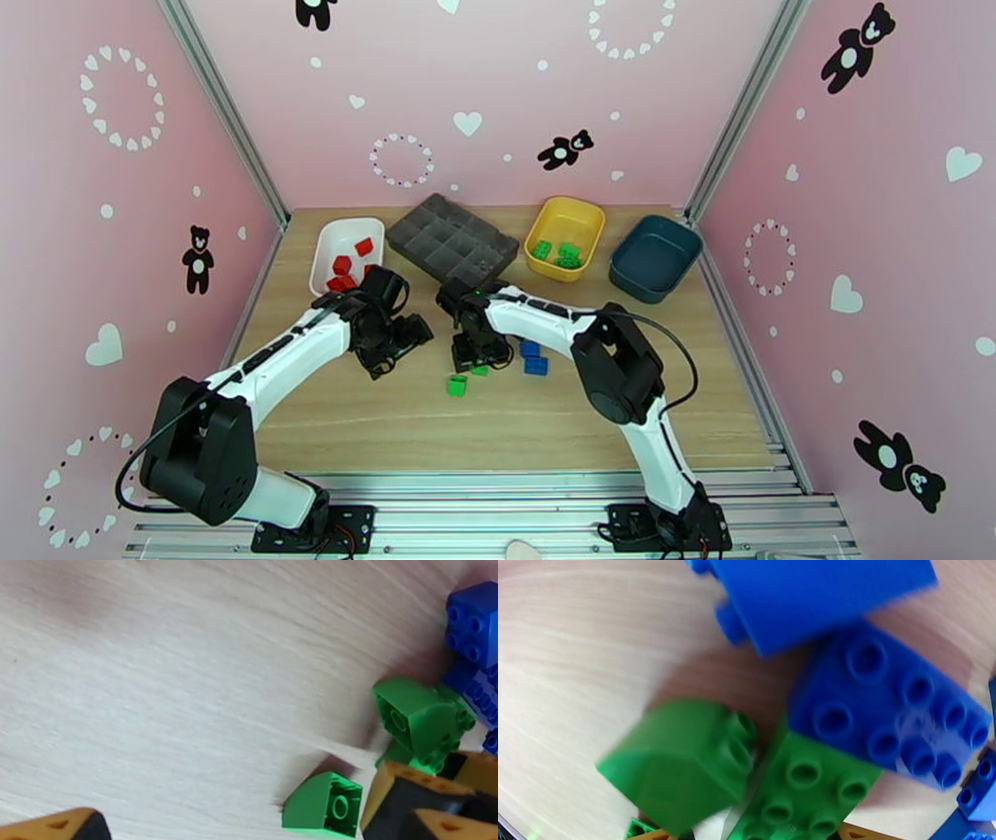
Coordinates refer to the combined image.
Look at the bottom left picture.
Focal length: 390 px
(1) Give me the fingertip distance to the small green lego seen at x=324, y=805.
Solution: 103 mm in a straight line.
